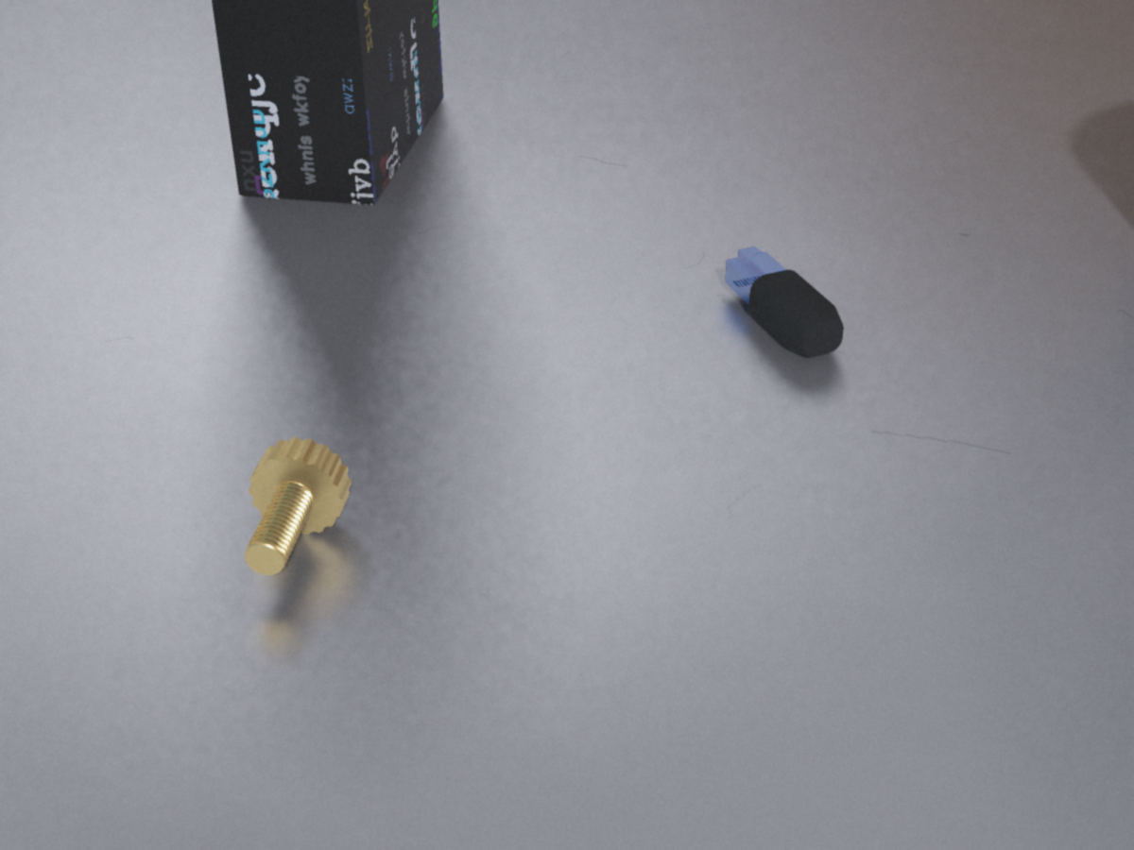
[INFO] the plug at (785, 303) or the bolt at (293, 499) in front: the bolt
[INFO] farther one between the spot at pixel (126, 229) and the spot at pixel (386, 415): the spot at pixel (126, 229)
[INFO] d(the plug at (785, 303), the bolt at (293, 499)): 13 cm
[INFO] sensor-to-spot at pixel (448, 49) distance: 54 cm
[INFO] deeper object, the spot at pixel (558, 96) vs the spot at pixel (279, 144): the spot at pixel (558, 96)
